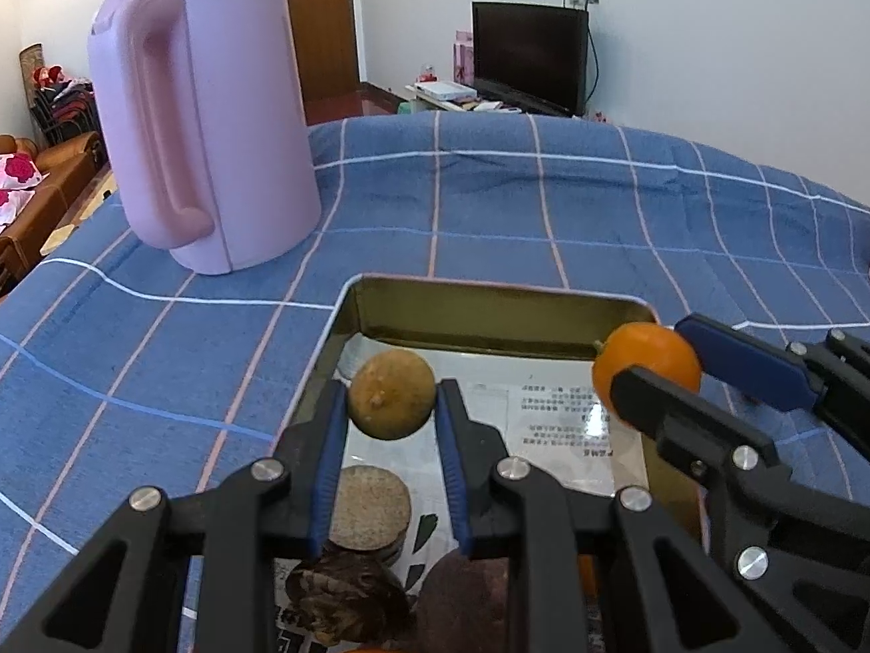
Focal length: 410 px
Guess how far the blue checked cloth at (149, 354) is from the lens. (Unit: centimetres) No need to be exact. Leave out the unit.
22

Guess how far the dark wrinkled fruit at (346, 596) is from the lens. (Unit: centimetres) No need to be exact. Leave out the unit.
9

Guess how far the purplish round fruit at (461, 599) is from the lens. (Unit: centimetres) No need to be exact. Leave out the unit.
8

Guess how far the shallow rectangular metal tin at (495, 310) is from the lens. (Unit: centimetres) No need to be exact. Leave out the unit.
19

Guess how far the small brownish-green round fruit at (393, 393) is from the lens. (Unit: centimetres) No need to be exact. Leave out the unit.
11

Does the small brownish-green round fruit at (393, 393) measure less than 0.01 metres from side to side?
No.

